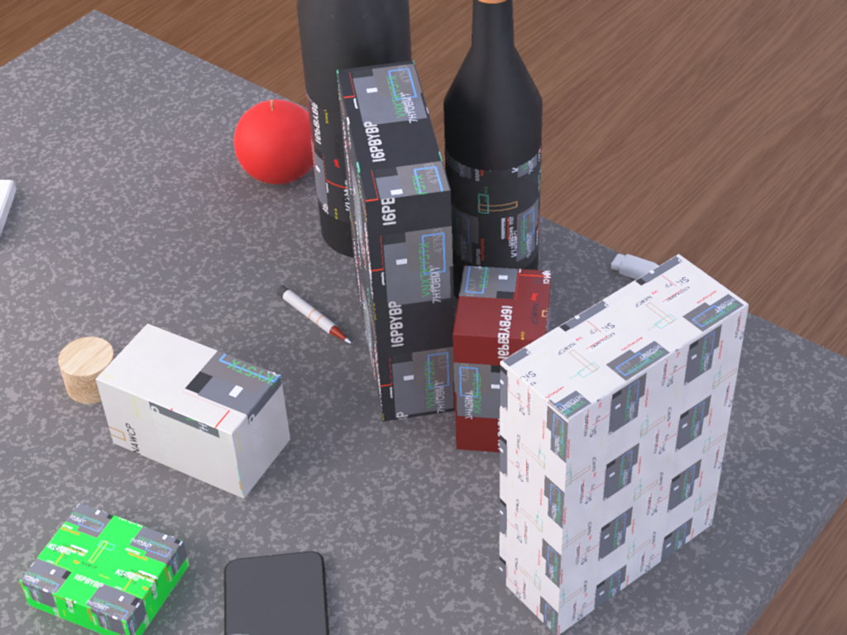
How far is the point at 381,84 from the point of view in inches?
42.67

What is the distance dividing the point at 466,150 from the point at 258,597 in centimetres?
36.7

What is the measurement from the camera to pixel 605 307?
0.911m

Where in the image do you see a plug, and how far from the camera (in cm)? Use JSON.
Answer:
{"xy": [632, 265], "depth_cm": 124.7}

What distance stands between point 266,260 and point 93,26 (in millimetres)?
432

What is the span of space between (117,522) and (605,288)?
1.490 ft

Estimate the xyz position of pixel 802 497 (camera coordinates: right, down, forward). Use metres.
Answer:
(0.278, 0.132, 1.081)

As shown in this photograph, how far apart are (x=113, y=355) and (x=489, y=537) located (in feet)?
1.105

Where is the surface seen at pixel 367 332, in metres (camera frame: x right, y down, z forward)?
(-0.045, 0.012, 1.184)

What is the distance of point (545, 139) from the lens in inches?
103.41

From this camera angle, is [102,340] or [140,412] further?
[102,340]

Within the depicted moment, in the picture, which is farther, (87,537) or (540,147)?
(540,147)

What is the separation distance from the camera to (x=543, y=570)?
0.971m

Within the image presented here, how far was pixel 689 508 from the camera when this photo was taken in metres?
1.024

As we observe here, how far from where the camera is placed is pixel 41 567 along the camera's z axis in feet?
3.352

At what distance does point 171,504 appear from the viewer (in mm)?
1096

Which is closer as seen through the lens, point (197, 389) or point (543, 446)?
point (543, 446)

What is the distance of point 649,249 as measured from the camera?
2409 millimetres
